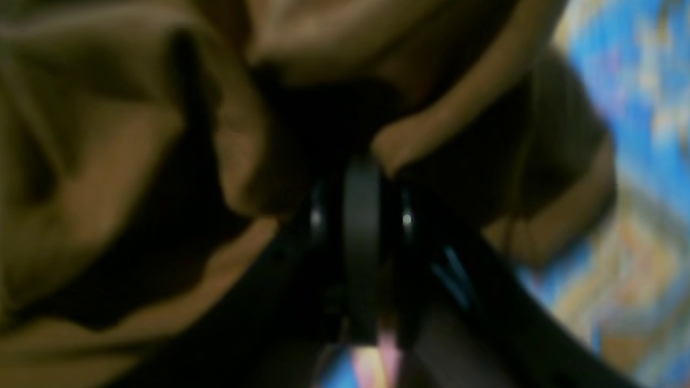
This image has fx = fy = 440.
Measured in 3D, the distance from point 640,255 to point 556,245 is 3 cm.
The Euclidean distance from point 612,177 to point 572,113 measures 3 cm.
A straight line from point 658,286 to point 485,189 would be 6 cm long.
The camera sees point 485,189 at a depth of 13 cm.
